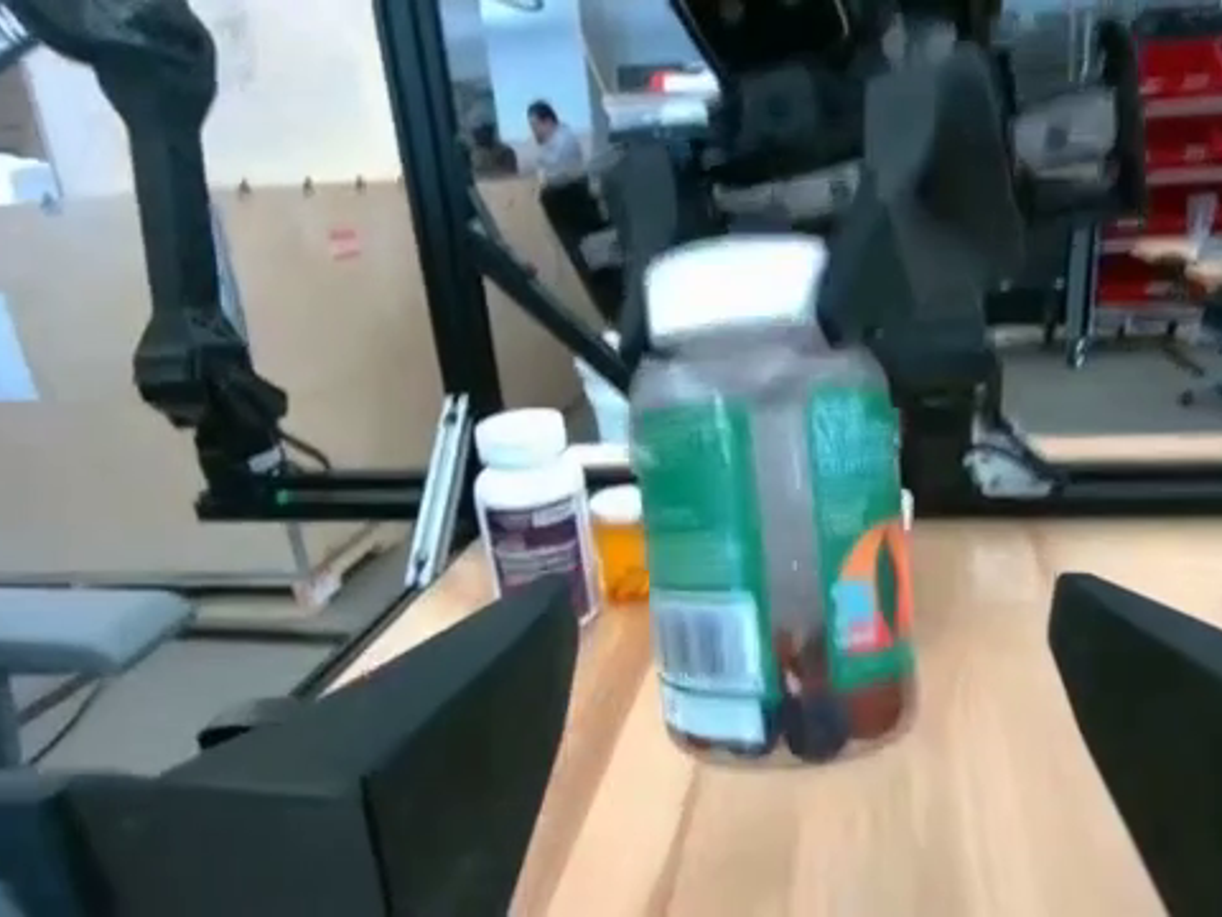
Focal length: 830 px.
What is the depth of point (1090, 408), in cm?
325.5
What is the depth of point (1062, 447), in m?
0.728
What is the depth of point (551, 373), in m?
3.479
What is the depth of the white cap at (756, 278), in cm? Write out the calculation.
Real span ≈ 4.1 cm
Endpoints: (647, 294), (821, 269)
Span in pixels = √((821 - 647)² + (294 - 269)²) = 176 px
Depth = focal length · real span / span in pixels = 830 · 4.1 / 176 = 19.3 cm
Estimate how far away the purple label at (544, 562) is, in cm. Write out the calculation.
Real span ≈ 4.9 cm
Endpoints: (498, 567), (582, 558)
Span in pixels = √((582 - 498)² + (567 - 558)²) = 84 px
Depth = focal length · real span / span in pixels = 830 · 4.9 / 84 = 48.4 cm
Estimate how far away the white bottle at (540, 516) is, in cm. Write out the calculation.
Real span ≈ 6.2 cm
Endpoints: (480, 525), (586, 511)
Span in pixels = √((586 - 480)² + (525 - 511)²) = 107 px
Depth = focal length · real span / span in pixels = 830 · 6.2 / 107 = 48.1 cm
